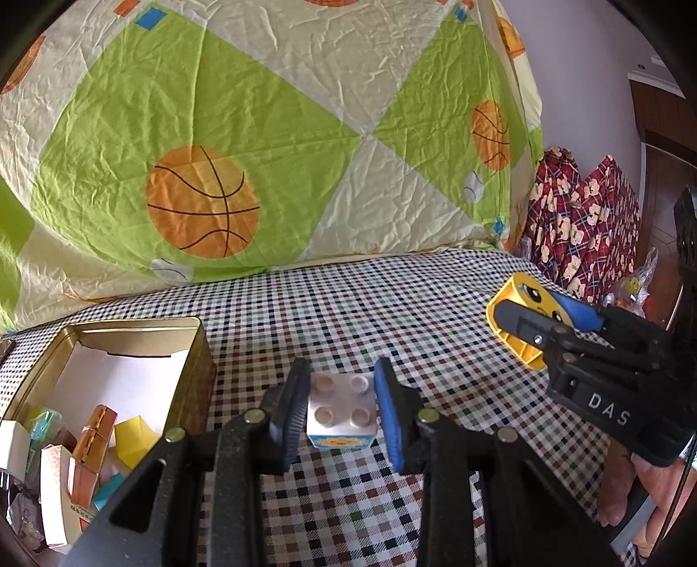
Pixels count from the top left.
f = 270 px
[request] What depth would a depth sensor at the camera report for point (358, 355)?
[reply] 0.251 meters
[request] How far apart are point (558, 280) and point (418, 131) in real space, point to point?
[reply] 0.569 meters
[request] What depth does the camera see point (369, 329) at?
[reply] 0.287 meters
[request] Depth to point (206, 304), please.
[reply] 0.325 meters
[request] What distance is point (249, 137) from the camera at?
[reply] 0.282 meters
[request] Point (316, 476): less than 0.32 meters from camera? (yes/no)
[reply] yes
